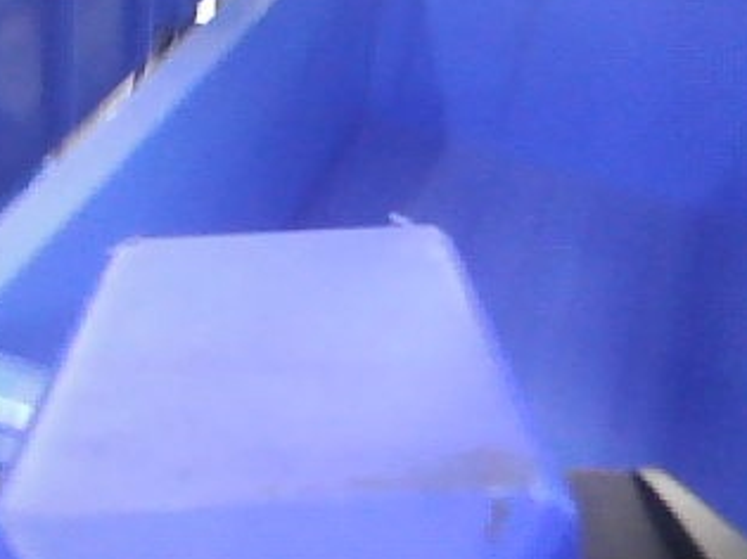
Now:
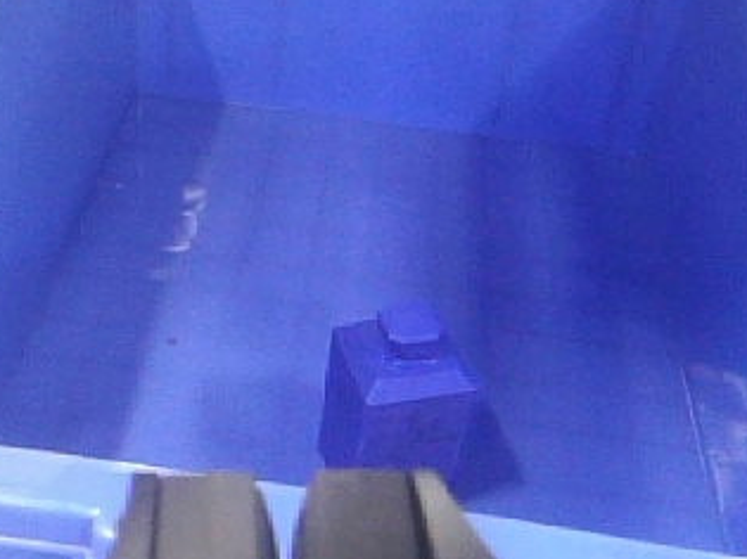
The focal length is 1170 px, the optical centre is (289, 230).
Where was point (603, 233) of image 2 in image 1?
out of view
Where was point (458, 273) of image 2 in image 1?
[659, 349]
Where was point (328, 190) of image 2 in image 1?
[537, 243]
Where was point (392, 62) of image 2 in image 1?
[623, 126]
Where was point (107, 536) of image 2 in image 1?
hidden
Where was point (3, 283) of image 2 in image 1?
hidden
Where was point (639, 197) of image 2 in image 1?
out of view
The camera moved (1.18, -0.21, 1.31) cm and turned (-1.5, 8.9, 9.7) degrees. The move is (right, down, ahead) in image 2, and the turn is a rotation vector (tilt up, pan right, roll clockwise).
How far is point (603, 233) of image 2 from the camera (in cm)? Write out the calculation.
Same point in image 1: out of view, so can't triangulate
Depth ≈ 63.5 cm
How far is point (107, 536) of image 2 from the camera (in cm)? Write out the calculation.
Same point in image 1: hidden, so can't triangulate
Depth ≈ 25.9 cm
